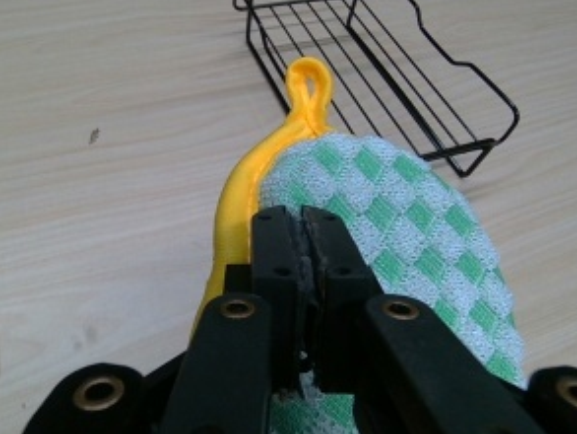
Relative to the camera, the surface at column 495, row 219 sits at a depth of 12.7 inches.
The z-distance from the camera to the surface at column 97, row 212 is 10.5 inches.
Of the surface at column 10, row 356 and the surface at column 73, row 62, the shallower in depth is the surface at column 10, row 356.
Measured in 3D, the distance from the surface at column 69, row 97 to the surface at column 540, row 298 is 14.4 inches.
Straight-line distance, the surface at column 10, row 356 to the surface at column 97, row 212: 3.8 inches.
